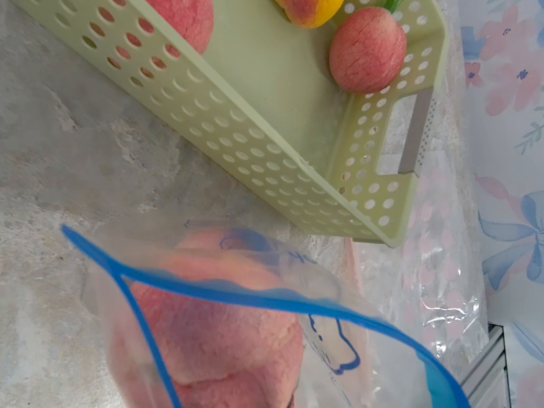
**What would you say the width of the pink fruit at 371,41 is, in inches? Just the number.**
2.5

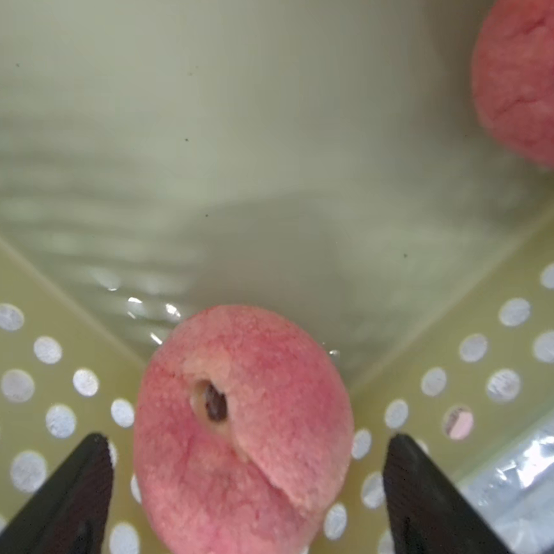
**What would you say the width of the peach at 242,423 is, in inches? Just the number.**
2.3

